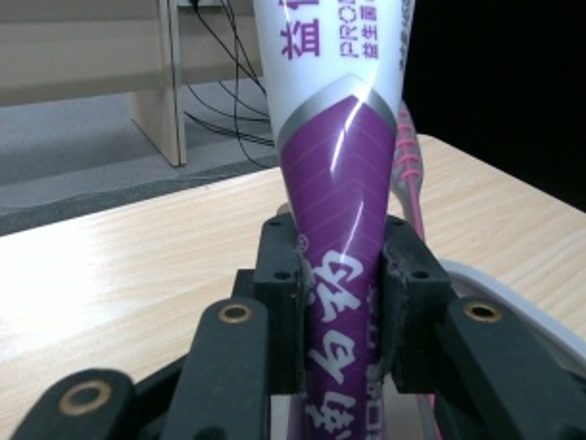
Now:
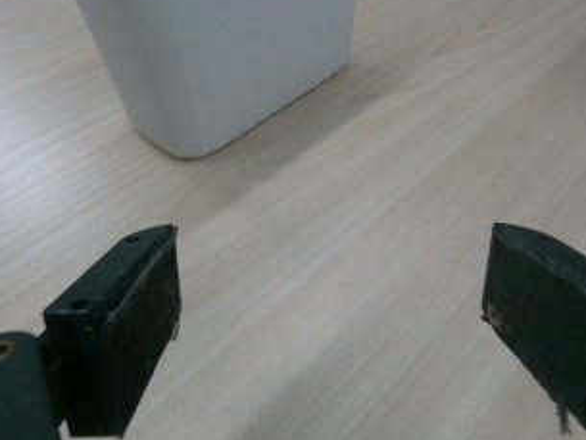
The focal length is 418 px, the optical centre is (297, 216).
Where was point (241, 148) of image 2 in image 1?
out of view
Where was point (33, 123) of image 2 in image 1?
out of view
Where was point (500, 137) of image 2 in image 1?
out of view
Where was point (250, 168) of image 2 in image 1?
out of view
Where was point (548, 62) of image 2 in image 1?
out of view
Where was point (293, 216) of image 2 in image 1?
out of view
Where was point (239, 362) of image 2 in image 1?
out of view
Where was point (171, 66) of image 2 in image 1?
out of view
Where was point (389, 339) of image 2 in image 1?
out of view
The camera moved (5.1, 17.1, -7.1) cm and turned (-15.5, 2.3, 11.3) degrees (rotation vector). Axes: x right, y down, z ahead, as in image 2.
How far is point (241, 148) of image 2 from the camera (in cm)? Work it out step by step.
Same point in image 1: out of view, so can't triangulate
Depth by eye ≈ 22.8 cm
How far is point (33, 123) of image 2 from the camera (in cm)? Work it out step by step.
Same point in image 1: out of view, so can't triangulate
Depth by eye ≈ 24.6 cm
